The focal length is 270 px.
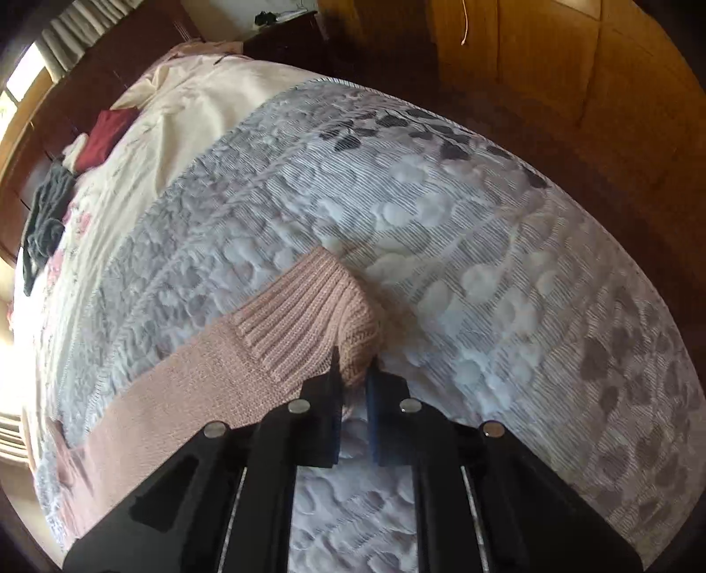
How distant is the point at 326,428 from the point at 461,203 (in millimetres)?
139

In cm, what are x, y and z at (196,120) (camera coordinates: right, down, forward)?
(-27.3, -29.3, 34.3)

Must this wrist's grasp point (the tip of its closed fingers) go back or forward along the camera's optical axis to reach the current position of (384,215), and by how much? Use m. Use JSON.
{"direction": "forward", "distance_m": 0.026}

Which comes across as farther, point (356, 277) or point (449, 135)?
point (449, 135)

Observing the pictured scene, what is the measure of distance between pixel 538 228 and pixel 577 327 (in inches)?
2.46

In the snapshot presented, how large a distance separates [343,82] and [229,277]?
25.5 centimetres

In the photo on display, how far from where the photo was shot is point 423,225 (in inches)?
5.75

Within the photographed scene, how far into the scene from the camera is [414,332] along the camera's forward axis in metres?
0.131

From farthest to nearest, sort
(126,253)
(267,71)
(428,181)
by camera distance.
(267,71), (126,253), (428,181)

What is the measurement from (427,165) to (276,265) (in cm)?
11.8

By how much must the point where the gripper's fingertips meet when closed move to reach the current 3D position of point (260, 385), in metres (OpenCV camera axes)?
(-0.050, 0.014, 0.000)

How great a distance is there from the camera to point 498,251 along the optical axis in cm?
13.3

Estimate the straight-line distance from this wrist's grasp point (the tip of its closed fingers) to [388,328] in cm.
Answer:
2.4

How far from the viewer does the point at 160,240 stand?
224 millimetres

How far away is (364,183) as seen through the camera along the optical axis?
16.7 cm

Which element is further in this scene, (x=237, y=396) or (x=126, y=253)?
(x=126, y=253)

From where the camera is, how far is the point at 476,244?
0.137 meters

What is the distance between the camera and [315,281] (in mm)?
144

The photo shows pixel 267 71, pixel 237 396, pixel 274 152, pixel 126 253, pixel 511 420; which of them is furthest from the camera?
pixel 267 71

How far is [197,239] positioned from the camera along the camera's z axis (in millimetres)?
199

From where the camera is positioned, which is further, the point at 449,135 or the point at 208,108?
the point at 208,108

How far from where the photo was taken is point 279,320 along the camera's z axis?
0.464 ft

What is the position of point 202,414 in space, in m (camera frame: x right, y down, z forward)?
(-0.089, 0.074, 0.129)

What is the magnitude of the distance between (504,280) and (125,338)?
0.315 metres

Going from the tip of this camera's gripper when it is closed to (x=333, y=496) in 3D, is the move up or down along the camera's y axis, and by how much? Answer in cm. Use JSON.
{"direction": "down", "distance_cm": 7.2}

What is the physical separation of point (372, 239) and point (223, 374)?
116mm

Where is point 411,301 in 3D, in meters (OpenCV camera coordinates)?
(0.029, 0.006, 0.136)
